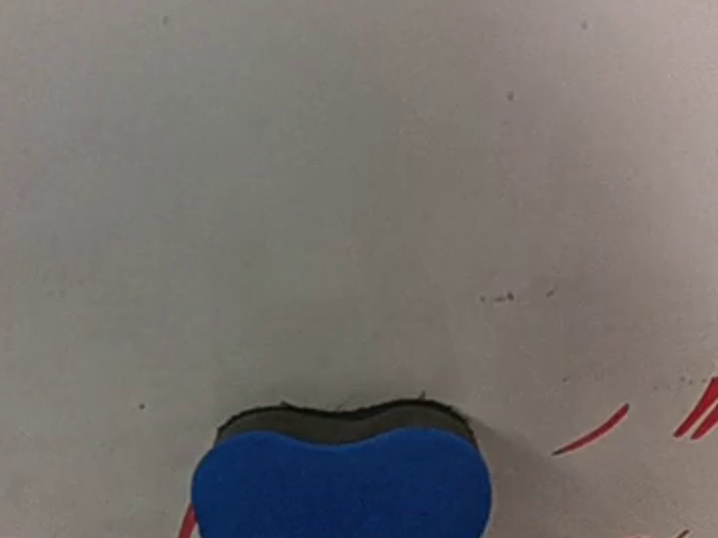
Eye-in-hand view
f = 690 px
Between the spot at pixel (x=259, y=246) and the eraser seen at (x=341, y=534), how far is it? about 3.7cm
How far off is the eraser seen at (x=341, y=534) from whoever took this picture? about 8.0cm
What distance separates the board seen at (x=297, y=121) from the camera? about 7.2cm
